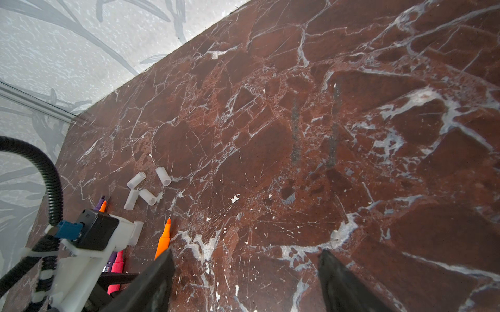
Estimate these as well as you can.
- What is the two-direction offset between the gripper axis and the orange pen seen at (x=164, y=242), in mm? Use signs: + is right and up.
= (-119, -142)
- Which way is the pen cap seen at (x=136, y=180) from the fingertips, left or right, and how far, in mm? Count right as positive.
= -209
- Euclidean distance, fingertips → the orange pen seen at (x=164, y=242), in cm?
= 22.3
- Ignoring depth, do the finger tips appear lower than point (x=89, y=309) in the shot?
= no
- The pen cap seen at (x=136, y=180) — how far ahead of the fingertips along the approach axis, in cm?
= 23.3
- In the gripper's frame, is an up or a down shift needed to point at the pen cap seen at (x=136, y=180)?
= down
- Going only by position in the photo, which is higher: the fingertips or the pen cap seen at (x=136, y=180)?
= the pen cap seen at (x=136, y=180)
